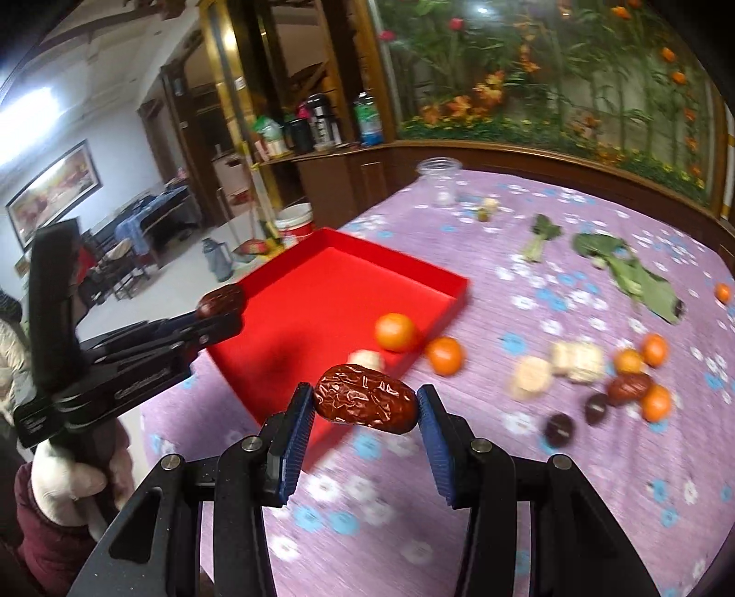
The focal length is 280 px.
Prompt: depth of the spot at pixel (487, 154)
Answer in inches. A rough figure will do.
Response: 41 in.

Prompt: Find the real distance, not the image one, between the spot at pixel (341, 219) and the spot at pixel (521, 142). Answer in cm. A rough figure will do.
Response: 114 cm.

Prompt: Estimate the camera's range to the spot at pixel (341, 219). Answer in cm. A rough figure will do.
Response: 169 cm.

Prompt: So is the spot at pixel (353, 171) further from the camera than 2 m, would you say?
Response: No.

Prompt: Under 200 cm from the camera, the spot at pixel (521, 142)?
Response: Yes.

